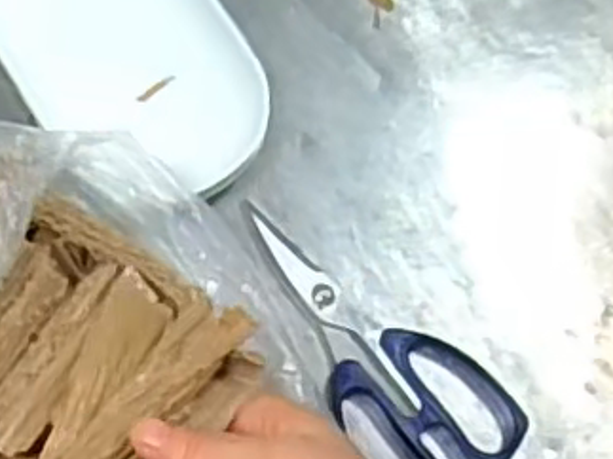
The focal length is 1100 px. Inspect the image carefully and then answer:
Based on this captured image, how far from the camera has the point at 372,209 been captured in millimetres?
542

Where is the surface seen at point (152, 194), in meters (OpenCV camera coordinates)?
(-0.066, -0.015, 0.469)

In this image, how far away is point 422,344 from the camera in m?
0.52

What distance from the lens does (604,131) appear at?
574 millimetres

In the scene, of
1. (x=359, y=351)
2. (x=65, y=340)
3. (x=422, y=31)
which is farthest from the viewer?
(x=422, y=31)

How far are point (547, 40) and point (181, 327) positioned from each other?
0.28 meters

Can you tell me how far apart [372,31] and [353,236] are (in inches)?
4.32

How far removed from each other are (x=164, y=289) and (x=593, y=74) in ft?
0.88

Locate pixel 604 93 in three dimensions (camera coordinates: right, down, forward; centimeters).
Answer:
(15.0, -6.8, 58.3)

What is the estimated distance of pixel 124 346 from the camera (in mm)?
417

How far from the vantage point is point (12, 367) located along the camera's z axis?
1.418 feet

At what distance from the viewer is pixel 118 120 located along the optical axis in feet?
1.73

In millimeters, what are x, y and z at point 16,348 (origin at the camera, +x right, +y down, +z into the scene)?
(-118, 48, 436)

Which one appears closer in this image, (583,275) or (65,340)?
(65,340)

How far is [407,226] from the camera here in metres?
0.54

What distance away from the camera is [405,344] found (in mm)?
515

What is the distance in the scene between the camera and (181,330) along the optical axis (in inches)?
15.69

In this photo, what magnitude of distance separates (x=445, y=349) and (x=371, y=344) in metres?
0.04

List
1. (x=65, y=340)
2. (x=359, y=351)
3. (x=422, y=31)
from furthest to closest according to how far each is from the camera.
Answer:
(x=422, y=31), (x=359, y=351), (x=65, y=340)

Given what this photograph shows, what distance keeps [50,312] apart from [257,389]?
0.10m

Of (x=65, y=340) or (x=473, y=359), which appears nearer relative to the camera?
(x=65, y=340)

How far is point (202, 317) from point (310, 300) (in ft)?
0.40
